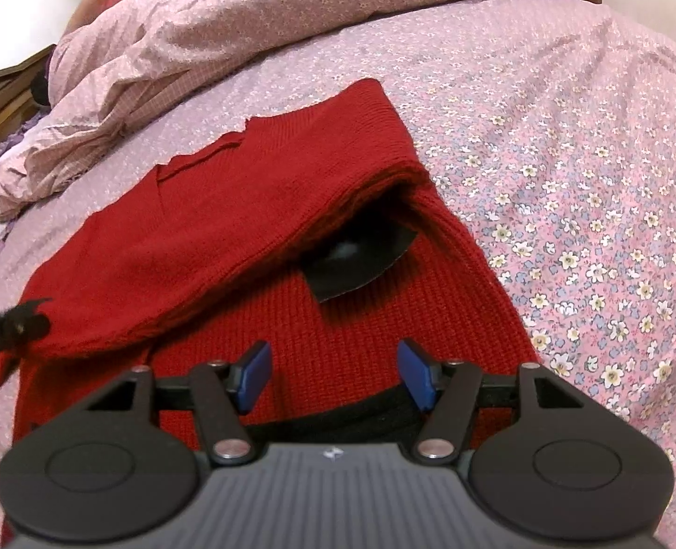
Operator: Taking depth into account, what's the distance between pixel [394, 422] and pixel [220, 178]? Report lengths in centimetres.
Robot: ~27.0 cm
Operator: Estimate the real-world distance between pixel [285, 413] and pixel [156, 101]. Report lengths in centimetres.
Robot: ~64.9 cm
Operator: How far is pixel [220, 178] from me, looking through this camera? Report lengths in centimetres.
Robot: ~31.2 cm
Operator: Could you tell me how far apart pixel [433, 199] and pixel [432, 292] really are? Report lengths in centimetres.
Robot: ~5.4 cm
